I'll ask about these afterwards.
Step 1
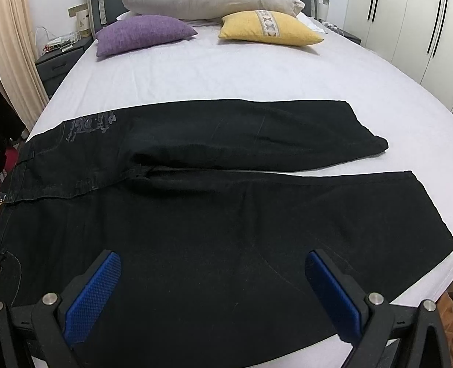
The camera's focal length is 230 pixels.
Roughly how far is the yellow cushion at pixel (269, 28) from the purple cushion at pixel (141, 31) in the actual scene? 23.2 inches
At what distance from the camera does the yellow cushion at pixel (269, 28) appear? 32.9 inches
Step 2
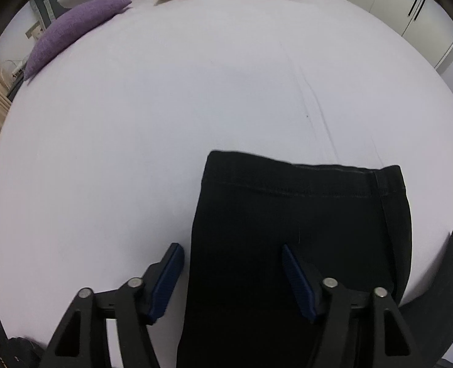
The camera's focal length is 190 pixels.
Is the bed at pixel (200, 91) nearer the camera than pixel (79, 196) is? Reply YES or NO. NO
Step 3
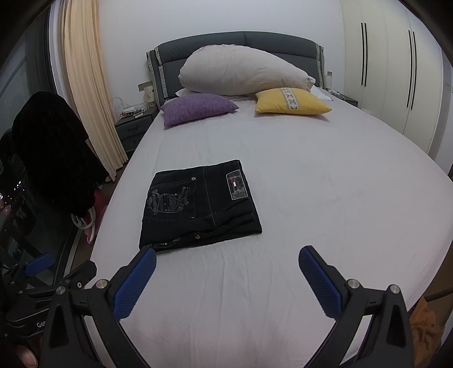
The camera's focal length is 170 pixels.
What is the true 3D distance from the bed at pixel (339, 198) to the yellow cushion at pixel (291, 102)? 28.3 inches
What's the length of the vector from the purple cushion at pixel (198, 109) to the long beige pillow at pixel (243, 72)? 21.2 inches
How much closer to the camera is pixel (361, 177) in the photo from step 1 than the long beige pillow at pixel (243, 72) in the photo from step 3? 28.5 inches
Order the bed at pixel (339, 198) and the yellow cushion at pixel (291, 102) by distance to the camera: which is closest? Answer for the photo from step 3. the bed
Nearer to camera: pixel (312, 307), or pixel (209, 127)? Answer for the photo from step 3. pixel (312, 307)
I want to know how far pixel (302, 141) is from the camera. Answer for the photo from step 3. 26.2 inches
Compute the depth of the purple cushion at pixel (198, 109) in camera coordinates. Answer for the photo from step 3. 36.2 inches
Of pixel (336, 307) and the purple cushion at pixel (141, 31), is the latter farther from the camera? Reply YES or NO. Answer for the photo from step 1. YES
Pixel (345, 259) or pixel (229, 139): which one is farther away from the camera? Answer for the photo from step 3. pixel (229, 139)
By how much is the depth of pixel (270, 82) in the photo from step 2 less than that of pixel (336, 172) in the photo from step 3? 12.3 inches
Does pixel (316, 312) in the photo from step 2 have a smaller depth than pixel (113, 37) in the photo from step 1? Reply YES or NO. YES
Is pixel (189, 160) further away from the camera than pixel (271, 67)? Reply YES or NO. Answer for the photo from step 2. NO
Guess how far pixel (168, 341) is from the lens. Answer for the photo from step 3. 7.8 inches
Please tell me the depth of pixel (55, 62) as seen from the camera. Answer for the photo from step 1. 51.1 inches
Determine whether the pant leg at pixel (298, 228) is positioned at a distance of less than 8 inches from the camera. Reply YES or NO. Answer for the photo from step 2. YES
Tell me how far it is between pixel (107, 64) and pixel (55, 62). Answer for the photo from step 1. 50.9 inches
